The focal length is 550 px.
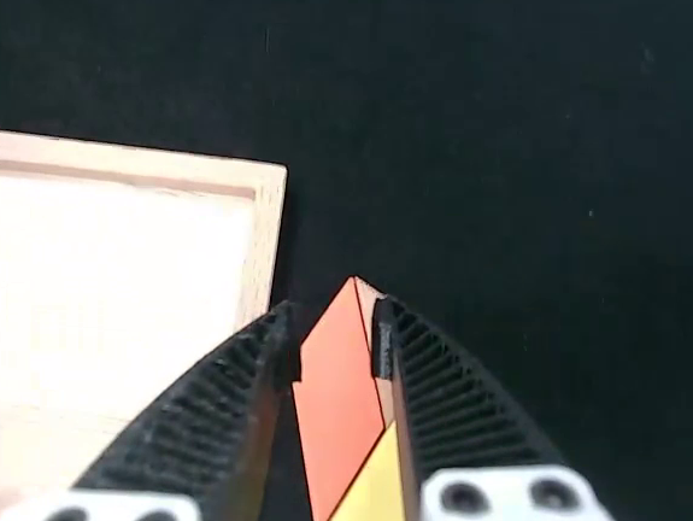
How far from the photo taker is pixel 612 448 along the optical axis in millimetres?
189

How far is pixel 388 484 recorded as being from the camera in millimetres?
168

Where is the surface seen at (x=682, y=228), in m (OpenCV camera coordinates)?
(0.135, -0.013, 0.221)

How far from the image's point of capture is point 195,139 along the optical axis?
0.207 m

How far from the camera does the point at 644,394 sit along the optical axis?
0.197 meters

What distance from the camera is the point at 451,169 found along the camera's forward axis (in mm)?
216

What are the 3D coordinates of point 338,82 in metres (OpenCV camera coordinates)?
(-0.003, -0.073, 0.223)

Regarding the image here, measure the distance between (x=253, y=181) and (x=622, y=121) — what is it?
159 millimetres

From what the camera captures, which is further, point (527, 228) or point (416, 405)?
point (527, 228)

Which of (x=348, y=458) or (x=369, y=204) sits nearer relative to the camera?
(x=348, y=458)

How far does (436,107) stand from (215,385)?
161 millimetres

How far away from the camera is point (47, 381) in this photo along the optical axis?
0.566 ft

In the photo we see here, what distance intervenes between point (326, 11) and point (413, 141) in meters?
0.071

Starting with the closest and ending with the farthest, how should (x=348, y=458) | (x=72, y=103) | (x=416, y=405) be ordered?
1. (x=416, y=405)
2. (x=348, y=458)
3. (x=72, y=103)

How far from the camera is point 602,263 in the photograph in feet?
0.693

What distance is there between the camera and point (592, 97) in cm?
23.6

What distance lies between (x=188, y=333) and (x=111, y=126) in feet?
0.281

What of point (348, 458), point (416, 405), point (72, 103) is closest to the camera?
point (416, 405)

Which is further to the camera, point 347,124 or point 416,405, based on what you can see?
point 347,124

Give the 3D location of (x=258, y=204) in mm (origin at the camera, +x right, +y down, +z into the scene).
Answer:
(-32, -20, 197)

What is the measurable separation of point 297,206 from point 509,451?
13.3 centimetres

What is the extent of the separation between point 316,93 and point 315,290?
82mm

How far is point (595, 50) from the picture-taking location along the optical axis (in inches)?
9.64
